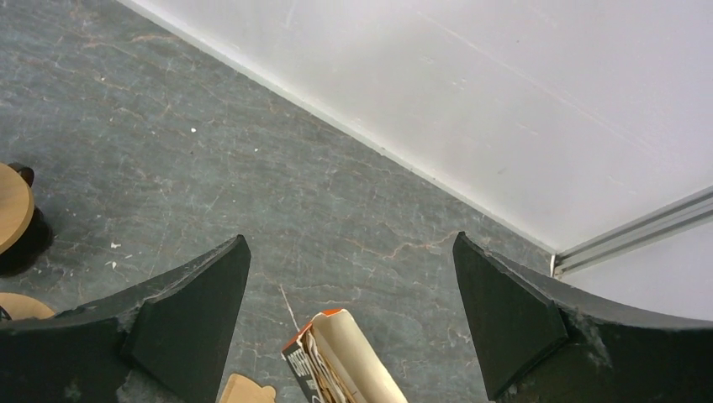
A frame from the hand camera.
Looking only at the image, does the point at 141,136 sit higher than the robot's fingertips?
yes
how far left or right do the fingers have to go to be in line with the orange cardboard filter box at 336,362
1.6 cm left
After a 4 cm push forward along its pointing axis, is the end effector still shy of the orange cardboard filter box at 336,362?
no
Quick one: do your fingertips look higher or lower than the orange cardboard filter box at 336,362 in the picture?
higher
